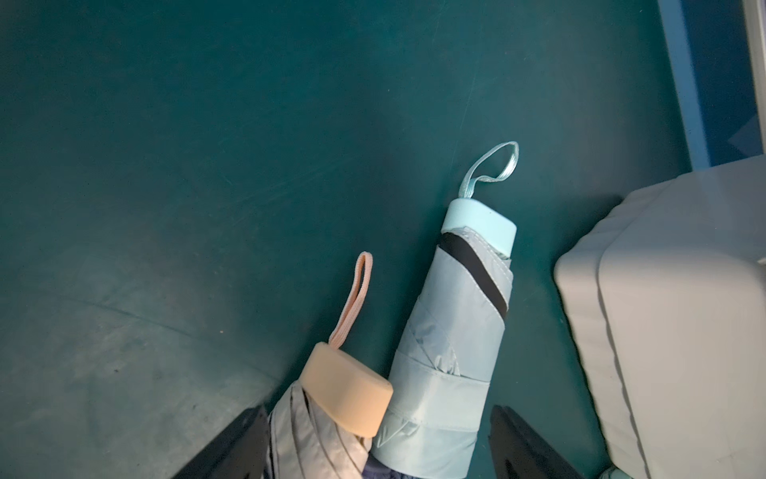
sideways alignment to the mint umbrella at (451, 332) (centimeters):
right by 4
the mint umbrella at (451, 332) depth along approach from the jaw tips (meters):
0.05
